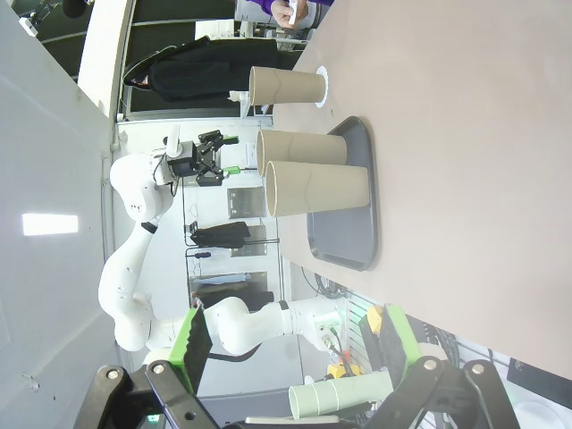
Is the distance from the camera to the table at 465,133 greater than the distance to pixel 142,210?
no
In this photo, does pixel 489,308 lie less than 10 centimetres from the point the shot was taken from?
no
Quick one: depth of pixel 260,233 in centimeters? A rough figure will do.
Maybe 432 centimetres.
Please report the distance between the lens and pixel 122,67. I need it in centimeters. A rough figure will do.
The depth is 372 centimetres.
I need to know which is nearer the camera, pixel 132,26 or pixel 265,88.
Pixel 265,88 is closer to the camera.
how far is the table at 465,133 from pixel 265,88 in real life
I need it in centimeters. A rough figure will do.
Close to 44 centimetres.
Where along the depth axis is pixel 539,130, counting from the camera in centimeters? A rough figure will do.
Around 20 centimetres.
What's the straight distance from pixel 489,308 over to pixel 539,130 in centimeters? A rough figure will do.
They're about 18 centimetres apart.
